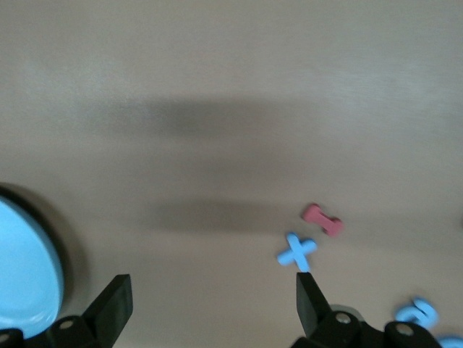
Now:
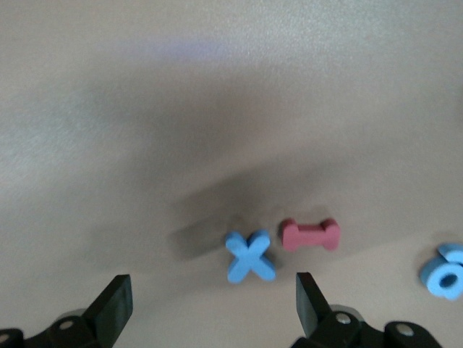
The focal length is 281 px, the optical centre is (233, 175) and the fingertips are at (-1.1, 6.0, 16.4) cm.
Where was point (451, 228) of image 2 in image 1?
[424, 286]
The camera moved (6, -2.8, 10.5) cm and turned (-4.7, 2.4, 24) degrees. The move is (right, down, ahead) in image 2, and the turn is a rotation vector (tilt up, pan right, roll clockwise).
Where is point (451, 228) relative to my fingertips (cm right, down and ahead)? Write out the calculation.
Same point in image 1: (424, 286)
Lens distortion: small
Corrected for the turn = (424, 286) rotated by (4.7, -2.4, -24) degrees = (427, 178)
Shift in y = 178 − 228 = -50 px
Pixels from centre = 178 − 175 = 3 px
Depth = (focal length × move down − pixels from centre × move ahead) ÷ shift = (281 × (-2.8) − 3 × 10.5) ÷ (-50) = (-786.8 − 31.5) ÷ (-50) = -818.3 ÷ (-50) = 16.4 cm
Right of the camera ≈ 12.9 cm
Down from the camera ≈ 3.1 cm
Offset = (right, down, depth) − fingertips = (12.9, 3.1, 16.4) − (-1.1, 6.0, 16.4) = (14.0, -2.9, 0.0) cm
Between the fingers? no
